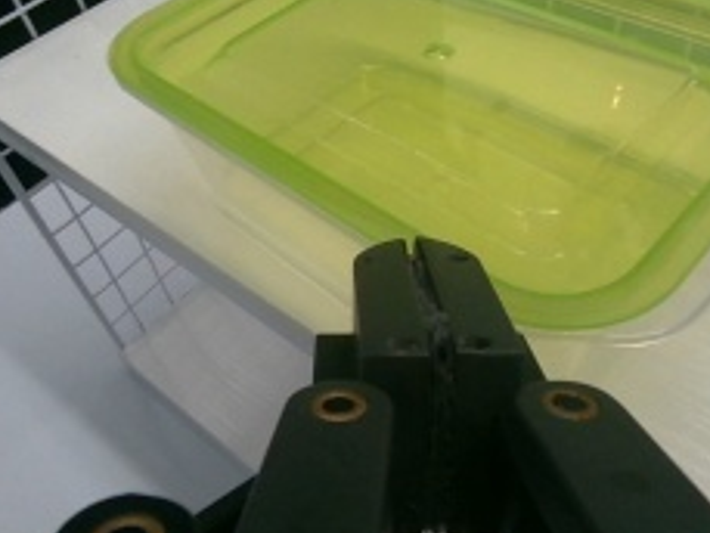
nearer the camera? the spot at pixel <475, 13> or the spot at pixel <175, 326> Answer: the spot at pixel <475, 13>
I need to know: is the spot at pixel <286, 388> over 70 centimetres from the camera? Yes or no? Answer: no
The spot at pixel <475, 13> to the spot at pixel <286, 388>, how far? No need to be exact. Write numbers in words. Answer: twenty-three centimetres
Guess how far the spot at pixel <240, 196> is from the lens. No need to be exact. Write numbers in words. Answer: twenty centimetres
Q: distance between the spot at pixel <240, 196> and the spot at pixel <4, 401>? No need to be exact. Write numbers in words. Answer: thirty centimetres
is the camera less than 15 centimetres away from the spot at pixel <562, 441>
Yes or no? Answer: yes
